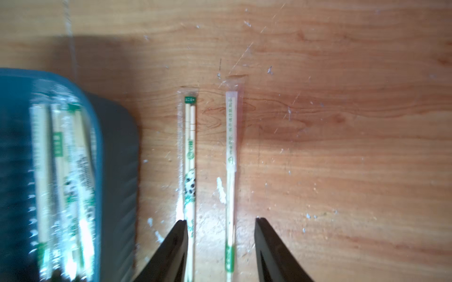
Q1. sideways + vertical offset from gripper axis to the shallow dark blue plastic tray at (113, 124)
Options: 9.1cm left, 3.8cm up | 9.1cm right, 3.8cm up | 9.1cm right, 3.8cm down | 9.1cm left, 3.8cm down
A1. 9.1cm left, 3.8cm up

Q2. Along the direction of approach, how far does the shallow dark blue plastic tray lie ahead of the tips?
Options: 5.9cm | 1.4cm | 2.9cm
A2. 5.9cm

